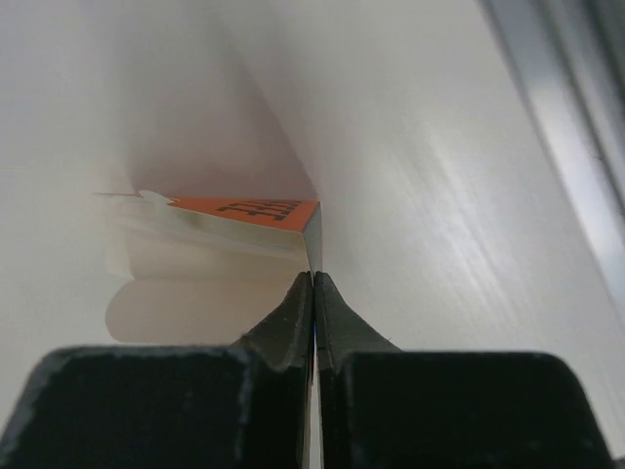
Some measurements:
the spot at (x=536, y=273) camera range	243 mm.
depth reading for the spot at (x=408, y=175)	239 mm.
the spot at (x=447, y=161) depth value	234 mm.
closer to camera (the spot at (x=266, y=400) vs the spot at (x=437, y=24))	The spot at (x=266, y=400).
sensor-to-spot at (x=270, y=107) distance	241 mm.
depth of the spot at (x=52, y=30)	247 mm.
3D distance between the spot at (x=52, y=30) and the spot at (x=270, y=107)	154 mm.
